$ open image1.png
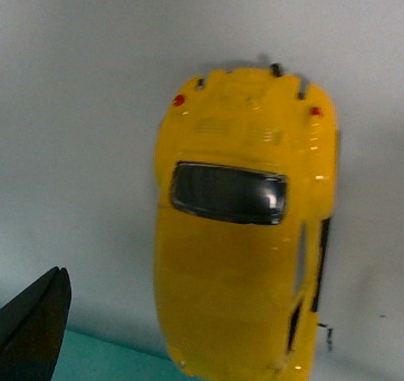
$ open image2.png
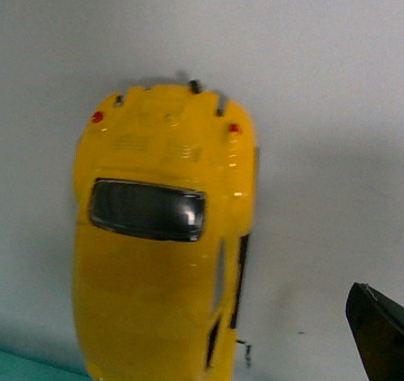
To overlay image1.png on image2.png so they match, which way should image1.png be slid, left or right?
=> left
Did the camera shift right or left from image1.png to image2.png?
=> right
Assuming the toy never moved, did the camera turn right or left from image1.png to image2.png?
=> right
